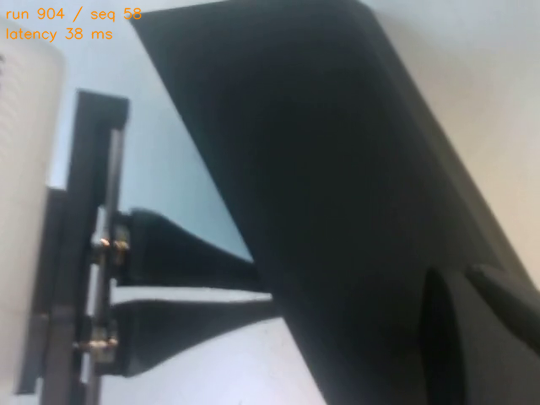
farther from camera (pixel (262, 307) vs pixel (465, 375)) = pixel (262, 307)
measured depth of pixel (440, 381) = 104 mm
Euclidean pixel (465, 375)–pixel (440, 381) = 34 mm
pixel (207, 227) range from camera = 258 mm
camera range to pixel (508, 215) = 187 mm
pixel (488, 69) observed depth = 184 mm
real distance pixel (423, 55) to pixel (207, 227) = 128 mm
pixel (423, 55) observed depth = 194 mm
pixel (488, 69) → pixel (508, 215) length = 53 mm
